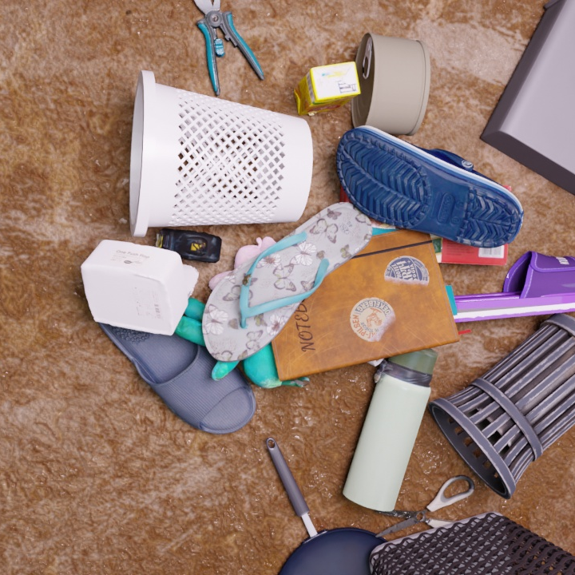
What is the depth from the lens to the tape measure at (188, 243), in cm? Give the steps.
Edges: (156, 240), (220, 249)
Actual size across the line of sight ≈ 8.5 cm
Apparent size = √((220 - 156)² + (249 - 240)²) = 65 px
Focal length ≈ 730 px
Depth = focal length · actual size / apparent size = 730 · 8.5 / 65 = 95.5 cm
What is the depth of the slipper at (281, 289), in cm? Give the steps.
Edges: (352, 205), (207, 350)
Actual size across the line of sight ≈ 25.5 cm
Apparent size = √((352 - 207)² + (350 - 205)²) = 205 px
Depth = focal length · actual size / apparent size = 730 · 25.5 / 205 = 90.8 cm
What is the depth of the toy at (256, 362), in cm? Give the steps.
Edges: (185, 310), (302, 386)
Actual size across the line of sight ≈ 18.0 cm
Apparent size = √((302 - 185)² + (386 - 310)²) = 140 px
Depth = focal length · actual size / apparent size = 730 · 18.0 / 140 = 93.9 cm
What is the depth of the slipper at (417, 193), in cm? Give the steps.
Edges: (336, 160), (522, 220)
Actual size across the line of sight ≈ 25.3 cm
Apparent size = √((522 - 336)² + (220 - 160)²) = 195 px
Depth = focal length · actual size / apparent size = 730 · 25.3 / 195 = 94.7 cm
